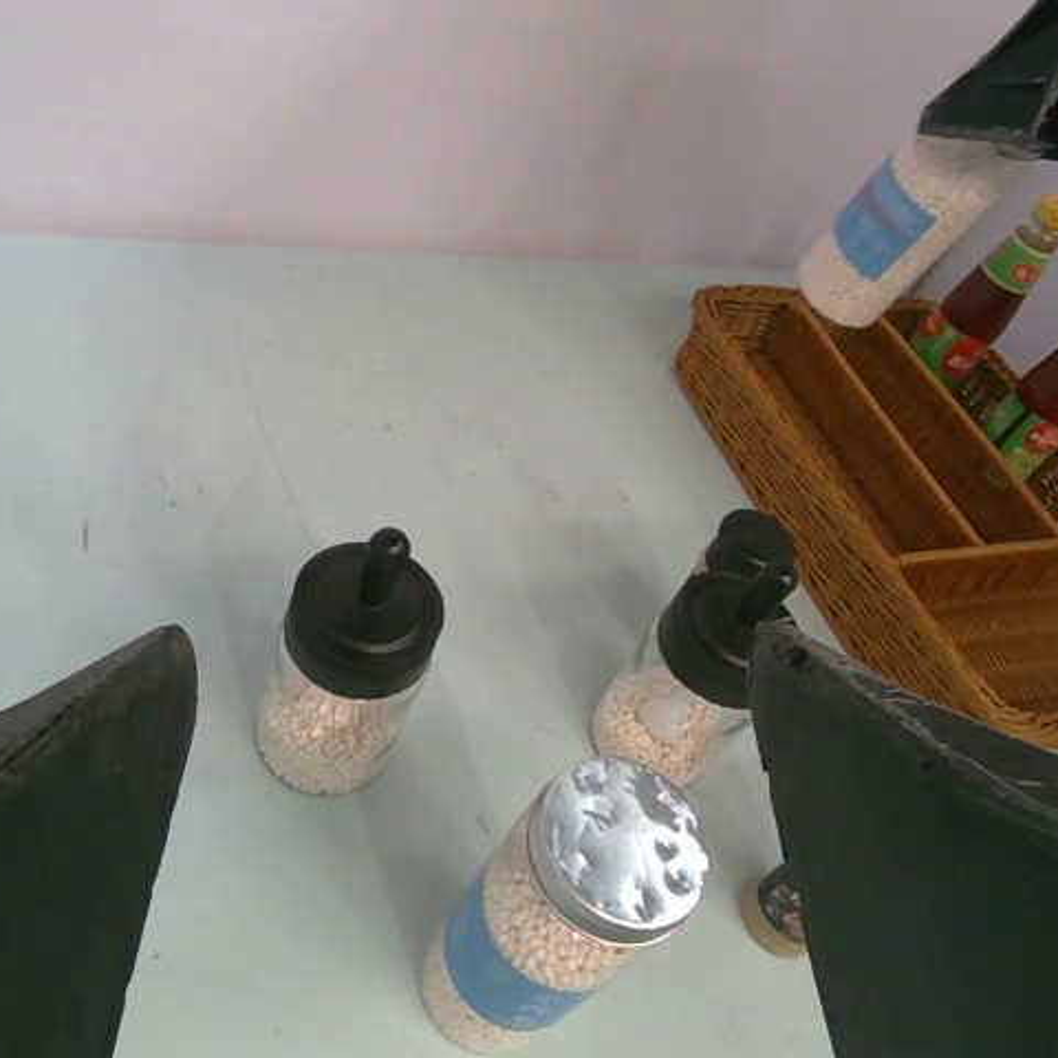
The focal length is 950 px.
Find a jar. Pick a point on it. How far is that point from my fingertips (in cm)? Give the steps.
Where the fingertips would meet: pixel (471, 646), depth ≈ 14.9 cm
Jar: pixel (583, 893), depth ≈ 28.2 cm
Forward = object depth − fingertip depth = 28.2 − 14.9 = 13.3 cm
Right of the fingertips ≈ 3.2 cm
Down from the fingertips ≈ 9.0 cm
Total distance = √(forward² + right² + down²) = √(13.3² + 3.2² + 9.0²) = 16.4 cm
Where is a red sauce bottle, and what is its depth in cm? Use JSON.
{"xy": [966, 325], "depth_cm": 73.7}
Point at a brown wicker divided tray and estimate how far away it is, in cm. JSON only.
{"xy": [1003, 589], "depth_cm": 65.5}
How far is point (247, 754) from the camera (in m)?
0.436
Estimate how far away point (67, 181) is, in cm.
62.4
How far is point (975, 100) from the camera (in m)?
0.449
